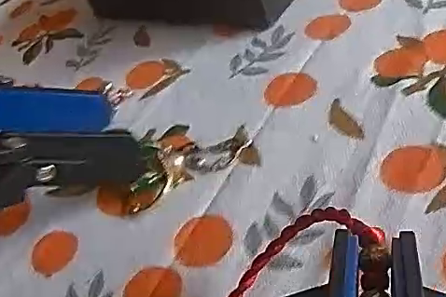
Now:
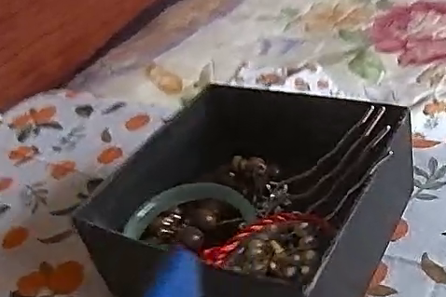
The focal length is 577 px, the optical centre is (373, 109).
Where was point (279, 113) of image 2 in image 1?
out of view
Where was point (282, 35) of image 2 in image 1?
out of view
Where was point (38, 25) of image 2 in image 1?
out of view
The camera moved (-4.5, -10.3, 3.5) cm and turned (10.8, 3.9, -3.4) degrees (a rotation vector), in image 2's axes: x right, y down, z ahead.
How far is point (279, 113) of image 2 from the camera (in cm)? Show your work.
Match in image 1: out of view, so can't triangulate
Depth ≈ 32.1 cm
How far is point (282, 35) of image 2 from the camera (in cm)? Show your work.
Match in image 1: out of view, so can't triangulate
Depth ≈ 118.2 cm
